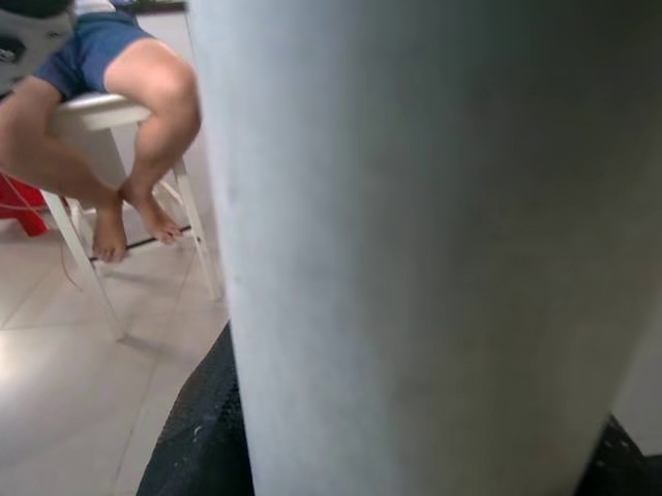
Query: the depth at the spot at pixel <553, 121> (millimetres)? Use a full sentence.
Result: The estimated depth of the spot at pixel <553, 121> from the camera is 50 mm.
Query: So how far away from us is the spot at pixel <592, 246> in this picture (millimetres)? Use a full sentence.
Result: From where the picture was taken, the spot at pixel <592, 246> is about 55 mm away.
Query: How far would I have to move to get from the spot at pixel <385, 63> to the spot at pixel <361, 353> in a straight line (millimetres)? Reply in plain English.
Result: Straight-line distance, the spot at pixel <385, 63> to the spot at pixel <361, 353>: 39 mm.
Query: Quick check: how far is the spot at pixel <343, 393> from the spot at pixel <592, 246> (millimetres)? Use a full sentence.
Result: The distance from the spot at pixel <343, 393> to the spot at pixel <592, 246> is 40 mm.
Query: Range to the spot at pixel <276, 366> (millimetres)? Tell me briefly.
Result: The depth of the spot at pixel <276, 366> is 63 mm.
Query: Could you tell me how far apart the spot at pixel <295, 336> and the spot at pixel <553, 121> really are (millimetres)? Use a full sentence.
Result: The Euclidean distance from the spot at pixel <295, 336> to the spot at pixel <553, 121> measures 44 mm.
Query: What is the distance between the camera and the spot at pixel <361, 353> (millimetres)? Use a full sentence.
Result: The range from the camera to the spot at pixel <361, 353> is 60 mm.
